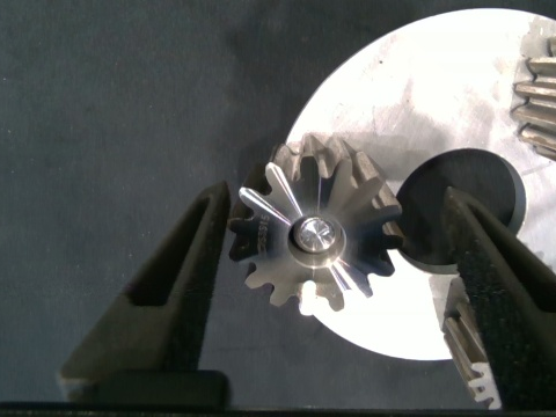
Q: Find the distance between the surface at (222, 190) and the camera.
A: 0.118 metres, roughly.
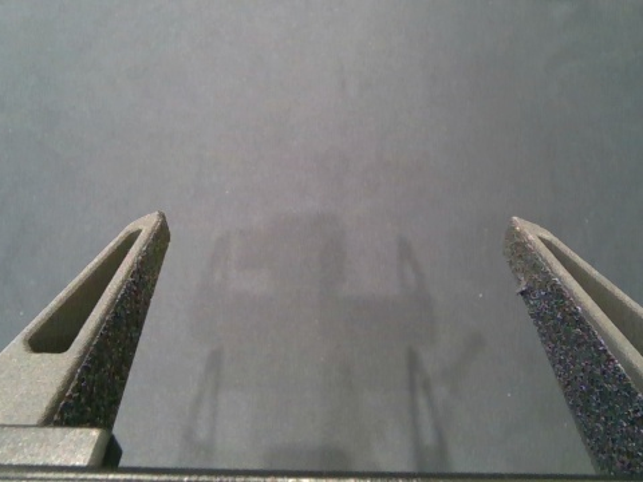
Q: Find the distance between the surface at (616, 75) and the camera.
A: 0.317 metres, roughly.
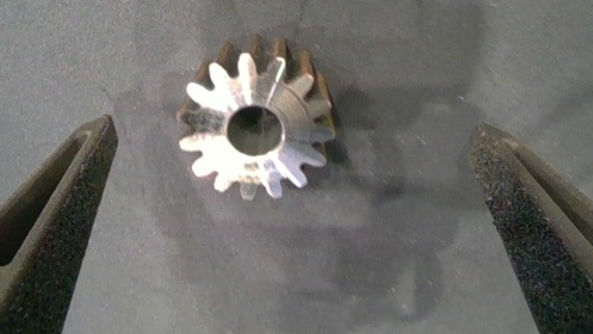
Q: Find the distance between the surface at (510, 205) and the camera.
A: 0.107 metres, roughly.
